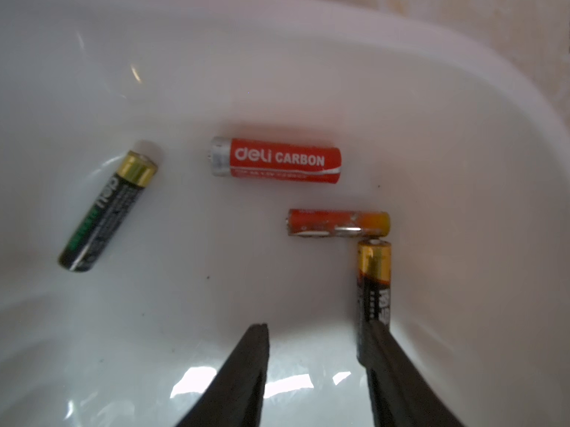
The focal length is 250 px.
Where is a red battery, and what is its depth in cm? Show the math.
Location: (275, 163)
Edges: (210, 156), (341, 164)
Span in pixels = √((341 - 210)² + (164 - 156)²) = 131 px
Real span ≈ 4.9 cm
Depth = focal length × real span / span in pixels = 250 × 4.9 / 131 = 9.4 cm
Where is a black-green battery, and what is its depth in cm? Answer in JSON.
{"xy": [107, 217], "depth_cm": 8.7}
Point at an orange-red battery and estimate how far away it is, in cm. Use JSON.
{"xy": [339, 223], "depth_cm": 10.3}
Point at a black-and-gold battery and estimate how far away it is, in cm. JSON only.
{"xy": [373, 286], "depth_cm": 10.2}
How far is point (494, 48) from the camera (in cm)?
12.3
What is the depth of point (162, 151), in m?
0.097
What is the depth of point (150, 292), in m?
0.099
